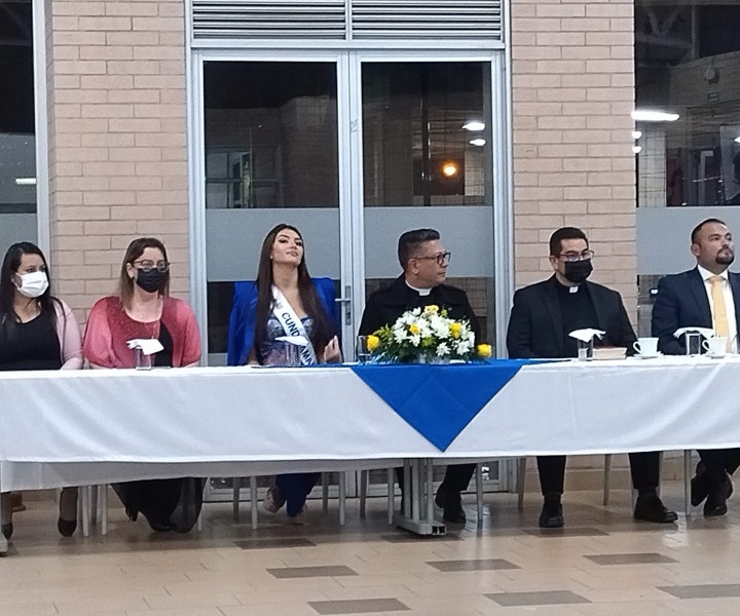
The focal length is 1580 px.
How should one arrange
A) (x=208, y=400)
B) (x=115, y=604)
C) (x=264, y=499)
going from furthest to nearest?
(x=264, y=499) > (x=208, y=400) > (x=115, y=604)

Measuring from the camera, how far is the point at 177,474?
24.1 ft

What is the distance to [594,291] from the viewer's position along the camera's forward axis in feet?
27.1

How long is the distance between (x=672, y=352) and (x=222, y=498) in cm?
267

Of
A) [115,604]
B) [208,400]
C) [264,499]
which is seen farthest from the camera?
[264,499]

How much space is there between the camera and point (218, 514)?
27.8ft

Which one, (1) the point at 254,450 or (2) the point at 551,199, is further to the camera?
(2) the point at 551,199

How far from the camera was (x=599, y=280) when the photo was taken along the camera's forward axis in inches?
356

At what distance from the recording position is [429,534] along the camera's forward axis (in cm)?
748

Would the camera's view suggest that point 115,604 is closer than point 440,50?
Yes

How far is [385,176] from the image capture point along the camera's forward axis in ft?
29.9

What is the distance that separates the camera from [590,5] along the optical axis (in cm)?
905

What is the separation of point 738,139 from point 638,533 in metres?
3.11

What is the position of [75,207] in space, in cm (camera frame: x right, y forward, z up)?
(-162, 867, 55)

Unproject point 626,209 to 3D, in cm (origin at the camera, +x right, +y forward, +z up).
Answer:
(148, 909, 57)

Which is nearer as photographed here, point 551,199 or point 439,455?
point 439,455

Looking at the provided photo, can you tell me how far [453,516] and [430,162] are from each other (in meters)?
2.25

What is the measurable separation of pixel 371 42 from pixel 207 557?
3379mm

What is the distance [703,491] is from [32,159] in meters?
4.17

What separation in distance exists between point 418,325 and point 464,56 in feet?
8.09

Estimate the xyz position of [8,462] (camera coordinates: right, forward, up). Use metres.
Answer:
(-1.65, 7.21, -0.71)

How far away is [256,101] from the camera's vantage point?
29.5ft

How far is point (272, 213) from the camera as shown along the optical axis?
9000mm
